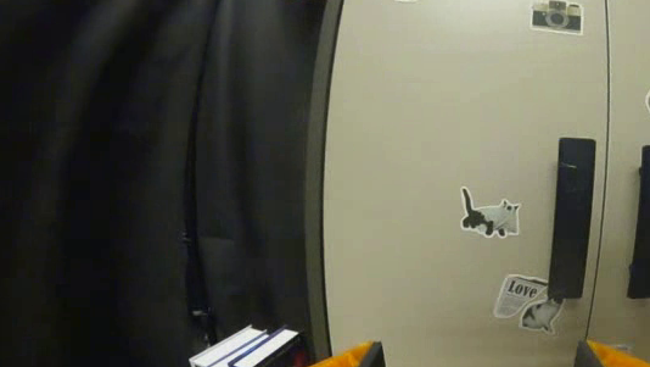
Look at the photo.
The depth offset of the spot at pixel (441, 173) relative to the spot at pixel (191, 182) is -0.46 meters.
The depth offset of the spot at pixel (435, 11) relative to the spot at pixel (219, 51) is -0.45 meters.
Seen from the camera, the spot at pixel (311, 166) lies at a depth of 0.35 meters.
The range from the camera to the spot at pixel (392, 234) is 0.32 meters.
